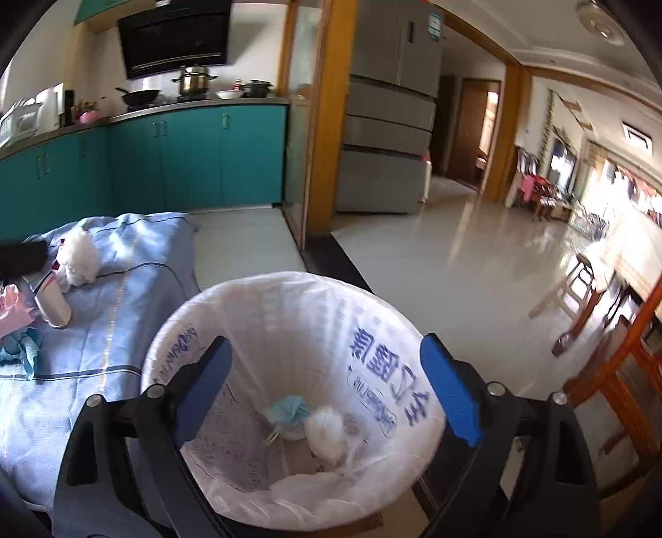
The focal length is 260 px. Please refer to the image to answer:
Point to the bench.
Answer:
(103, 339)

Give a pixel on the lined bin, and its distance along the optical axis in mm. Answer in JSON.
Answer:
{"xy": [298, 289], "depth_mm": 323}

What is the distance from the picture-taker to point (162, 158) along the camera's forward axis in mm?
1283

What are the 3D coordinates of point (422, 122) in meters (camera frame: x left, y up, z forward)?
(-0.678, 1.050, 1.529)

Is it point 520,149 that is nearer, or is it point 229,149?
point 229,149

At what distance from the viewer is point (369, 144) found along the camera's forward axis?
153.5 centimetres

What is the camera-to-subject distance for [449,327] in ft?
3.13

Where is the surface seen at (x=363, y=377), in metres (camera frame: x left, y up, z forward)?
(-0.046, -0.140, 0.305)

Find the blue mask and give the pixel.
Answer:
(289, 409)

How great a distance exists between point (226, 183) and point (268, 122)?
48.8 centimetres

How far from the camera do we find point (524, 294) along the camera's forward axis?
120.2 centimetres

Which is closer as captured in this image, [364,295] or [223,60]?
[364,295]

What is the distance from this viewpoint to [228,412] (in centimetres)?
26.0

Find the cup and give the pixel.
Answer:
[51,306]

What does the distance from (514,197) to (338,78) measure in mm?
3300

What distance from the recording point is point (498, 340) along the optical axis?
89.2 centimetres

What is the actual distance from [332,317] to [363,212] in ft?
5.43

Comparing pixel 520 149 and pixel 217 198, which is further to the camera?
pixel 520 149

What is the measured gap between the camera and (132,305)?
0.719 ft

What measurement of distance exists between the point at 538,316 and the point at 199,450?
1548 millimetres

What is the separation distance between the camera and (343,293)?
315mm
